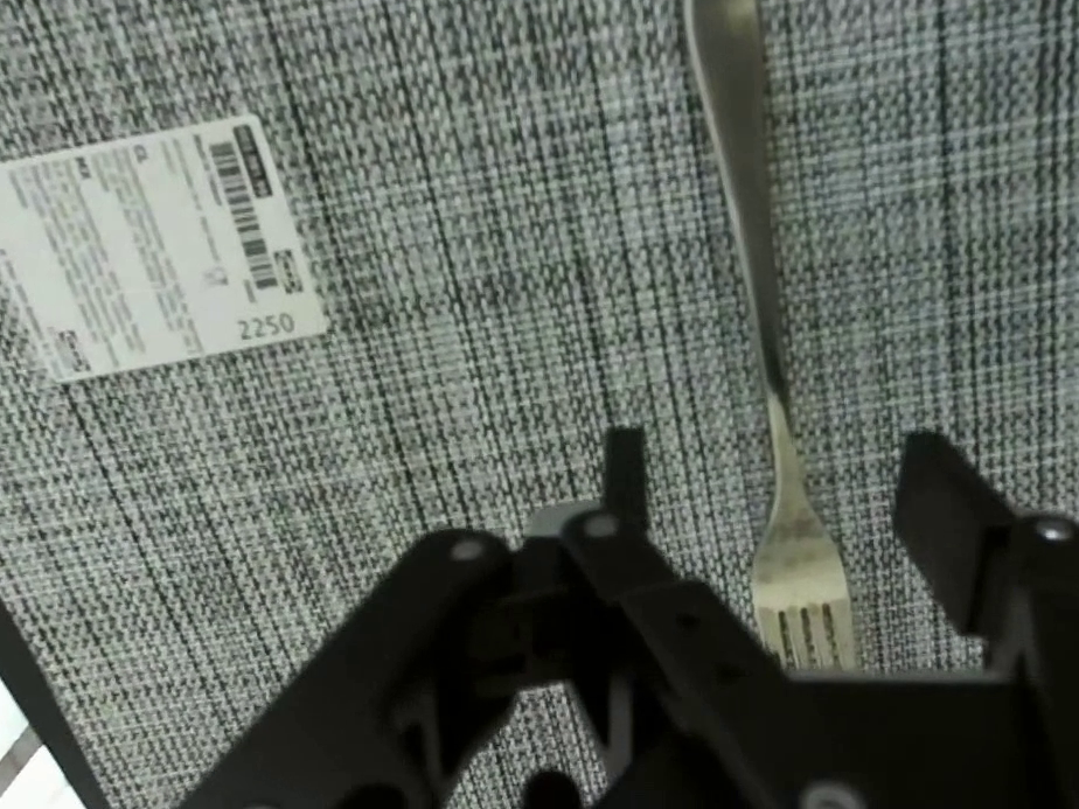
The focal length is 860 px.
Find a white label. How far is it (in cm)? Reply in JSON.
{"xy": [146, 250], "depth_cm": 16.8}
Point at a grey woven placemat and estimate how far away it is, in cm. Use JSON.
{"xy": [467, 319], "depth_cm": 17.5}
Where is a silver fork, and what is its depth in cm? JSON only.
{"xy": [750, 202], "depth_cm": 16.7}
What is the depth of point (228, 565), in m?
0.196
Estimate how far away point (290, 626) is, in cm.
20.3
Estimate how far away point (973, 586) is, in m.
0.134
